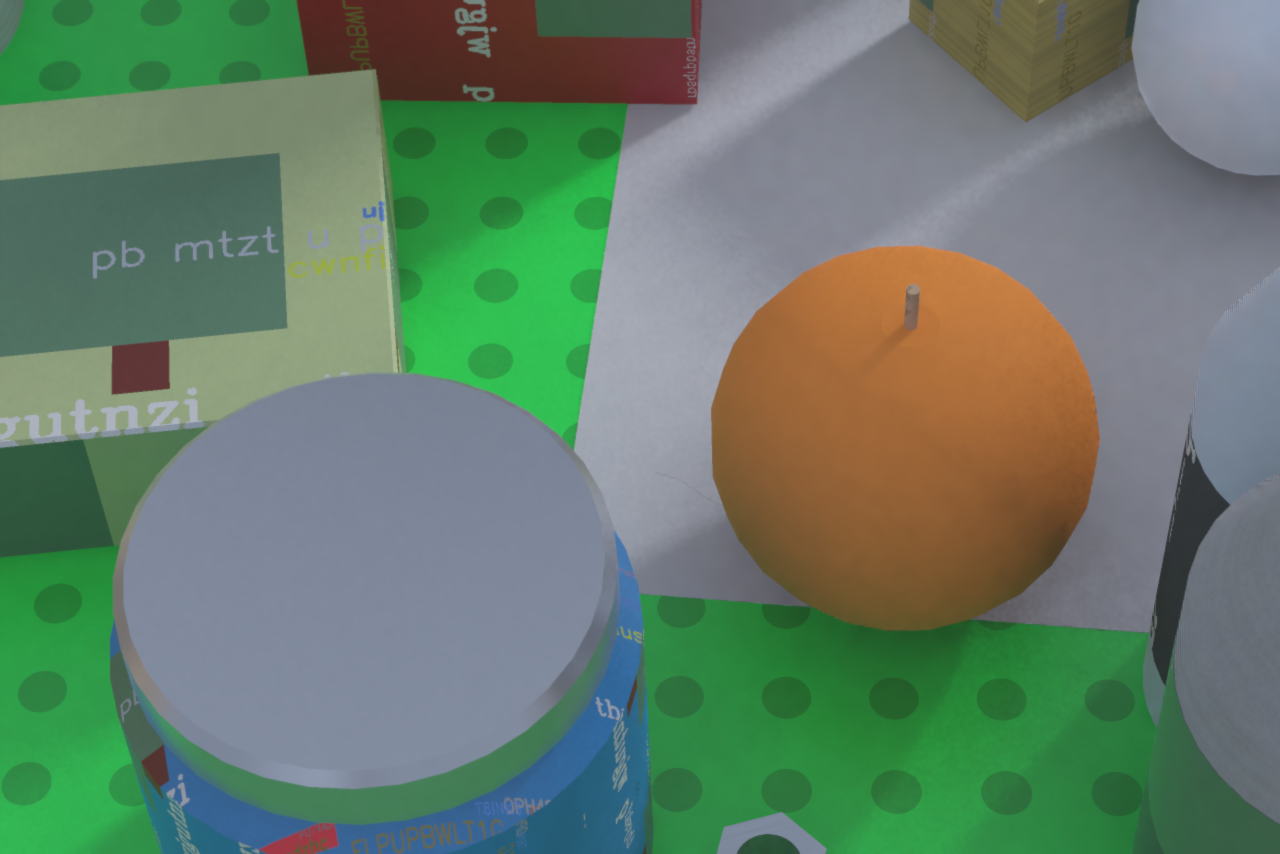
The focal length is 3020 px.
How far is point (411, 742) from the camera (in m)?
0.466
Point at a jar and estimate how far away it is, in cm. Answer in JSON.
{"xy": [382, 633], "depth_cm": 47.9}
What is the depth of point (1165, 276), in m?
0.643
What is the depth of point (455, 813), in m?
0.477
